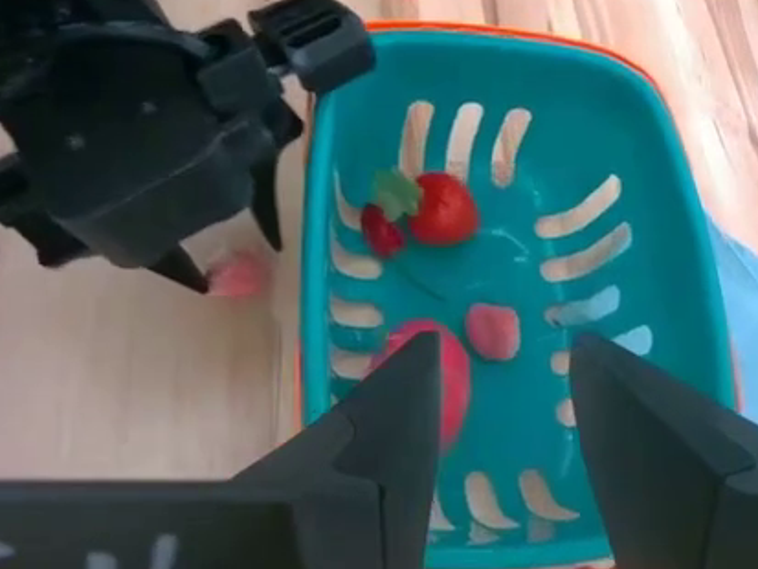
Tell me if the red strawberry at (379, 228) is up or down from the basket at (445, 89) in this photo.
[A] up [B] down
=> [B] down
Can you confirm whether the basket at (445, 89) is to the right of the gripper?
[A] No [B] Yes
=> [A] No
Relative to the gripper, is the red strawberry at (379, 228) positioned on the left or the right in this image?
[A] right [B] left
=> [B] left
